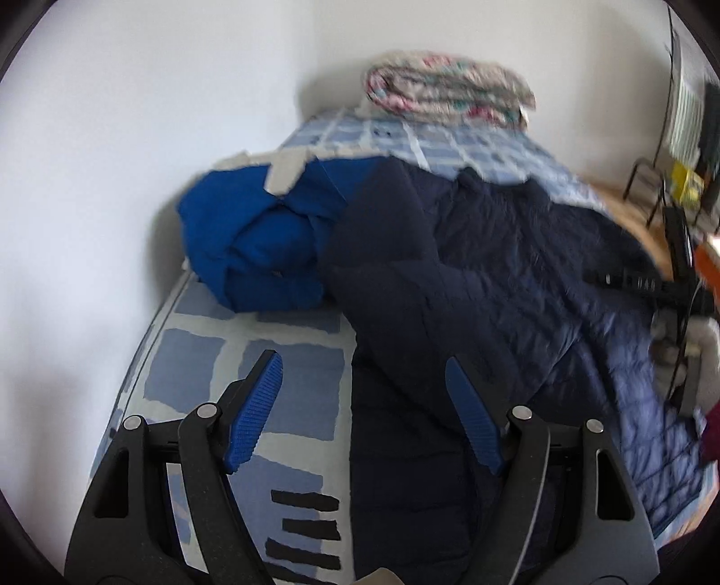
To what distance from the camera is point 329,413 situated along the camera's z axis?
26.9 centimetres

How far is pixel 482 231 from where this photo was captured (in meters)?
0.44

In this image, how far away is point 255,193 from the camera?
35.5 cm

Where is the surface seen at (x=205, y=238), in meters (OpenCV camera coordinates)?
(-0.194, -0.061, 0.312)

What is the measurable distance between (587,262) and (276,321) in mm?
528

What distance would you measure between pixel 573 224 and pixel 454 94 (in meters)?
0.75

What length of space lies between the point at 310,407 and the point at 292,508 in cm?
11.4

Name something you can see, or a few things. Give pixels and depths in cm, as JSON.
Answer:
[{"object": "bundled blue garment", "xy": [252, 243], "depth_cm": 31.8}, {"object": "folded floral blanket", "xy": [450, 88], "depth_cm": 84.0}, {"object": "bed", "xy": [288, 405], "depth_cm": 27.5}]

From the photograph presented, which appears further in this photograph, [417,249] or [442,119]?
[442,119]

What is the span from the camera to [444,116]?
928 millimetres

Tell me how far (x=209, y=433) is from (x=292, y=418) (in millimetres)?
228

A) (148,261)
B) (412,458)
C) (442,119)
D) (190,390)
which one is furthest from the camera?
(442,119)

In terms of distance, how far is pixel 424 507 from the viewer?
0.610ft

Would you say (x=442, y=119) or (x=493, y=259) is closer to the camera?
(x=493, y=259)

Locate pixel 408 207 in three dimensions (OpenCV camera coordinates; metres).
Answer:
(0.064, -0.102, 0.345)

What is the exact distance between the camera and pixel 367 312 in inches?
11.15

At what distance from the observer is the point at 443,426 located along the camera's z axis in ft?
0.79

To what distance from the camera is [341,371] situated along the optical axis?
303 mm
